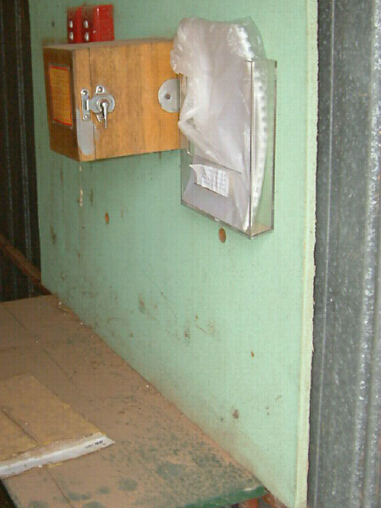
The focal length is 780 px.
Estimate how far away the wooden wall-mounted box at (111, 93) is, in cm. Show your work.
Edge pixels: (46, 98), (179, 98)
Physical span ≈ 31.8 cm
Span in pixels = 179 - 46 = 133 px
Distance from the camera = focal length * physical span / span in pixels = 780 * 31.8 / 133 = 186.5 cm
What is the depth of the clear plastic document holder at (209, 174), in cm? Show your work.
Edge pixels: (255, 59), (250, 236)
Physical span ≈ 36.8 cm
Span in pixels = sqrt((255 - 250)^2 + (236 - 59)^2) = 177 px
Distance from the camera = focal length * physical span / span in pixels = 780 * 36.8 / 177 = 162.2 cm
